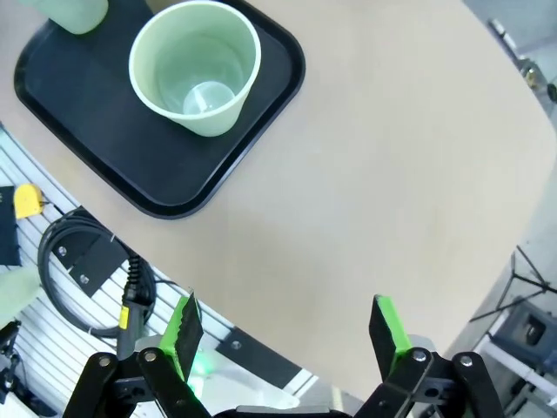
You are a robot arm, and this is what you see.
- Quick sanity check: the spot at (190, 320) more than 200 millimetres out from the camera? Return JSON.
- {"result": false}
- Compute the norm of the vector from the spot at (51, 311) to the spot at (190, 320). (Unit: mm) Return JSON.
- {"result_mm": 540}
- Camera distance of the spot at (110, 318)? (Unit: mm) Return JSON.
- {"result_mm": 483}
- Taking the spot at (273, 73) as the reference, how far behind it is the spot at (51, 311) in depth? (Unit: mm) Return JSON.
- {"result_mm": 130}
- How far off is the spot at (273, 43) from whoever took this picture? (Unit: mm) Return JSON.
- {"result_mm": 330}
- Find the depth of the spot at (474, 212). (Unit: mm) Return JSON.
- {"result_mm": 405}
